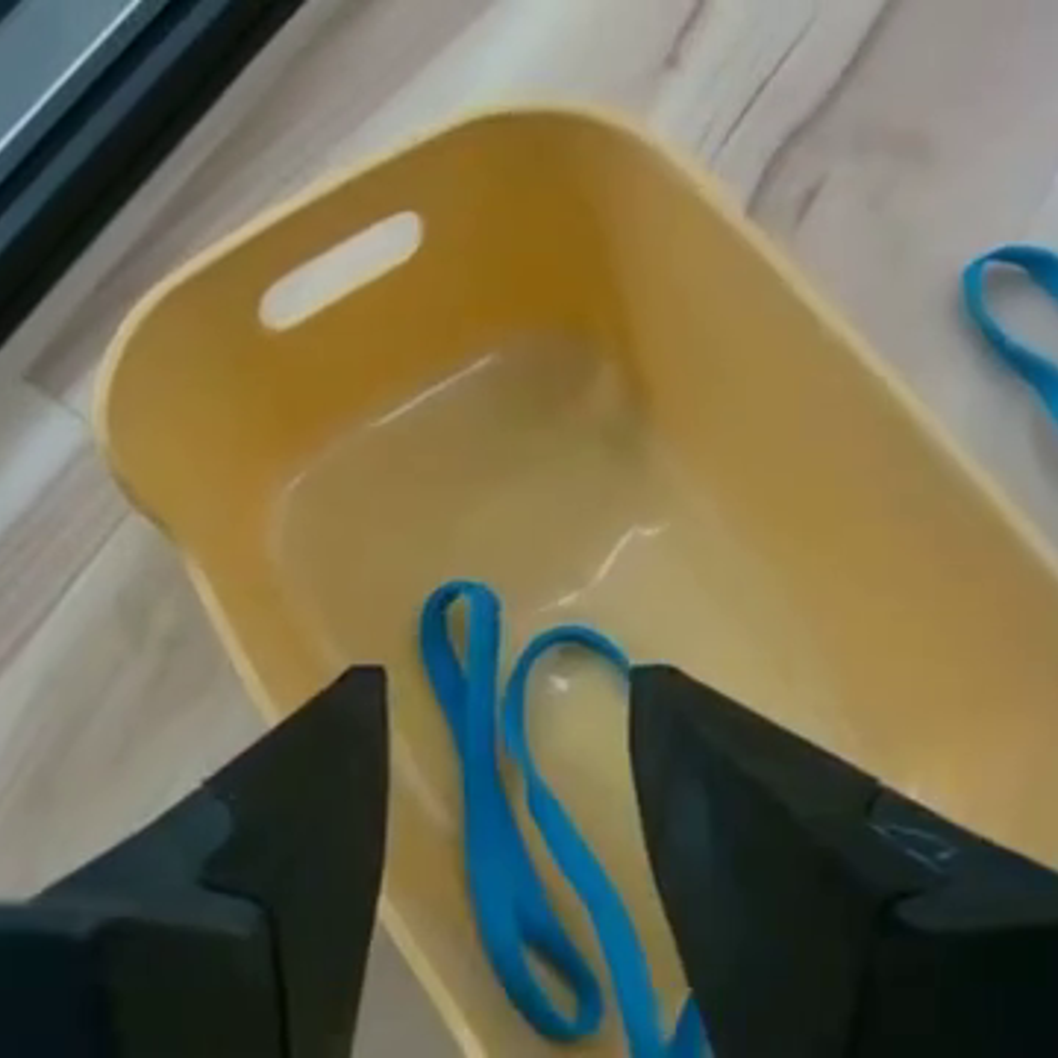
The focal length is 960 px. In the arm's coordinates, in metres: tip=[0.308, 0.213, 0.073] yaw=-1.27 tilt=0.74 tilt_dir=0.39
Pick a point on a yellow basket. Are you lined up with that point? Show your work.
Yellow basket: at (213, 295)
Spot straight below the gripper: (514, 786)
Offset right in the image ≈ -0.046 m
Offset up in the image ≈ 0.072 m
Image right, in the arm's axes = (cos(yaw), sin(yaw)) = (cos(-1.27), sin(-1.27)) = (0.296, -0.955)
Image up, in the arm's axes = (-sin(yaw), cos(yaw)) = (0.955, 0.296)
Move = offset right × image right + offset up × image up = -0.046 × (0.296, -0.955) + 0.072 × (0.955, 0.296) = (0.055, 0.065) m
Target = tip + move = (0.308, 0.213) + (0.055, 0.065) = (0.363, 0.278) m
Distance to move = √(0.055² + 0.065²) = 0.085 m
Lined up (within 0.02 m)? 0.085 ≥ 0.02, so no
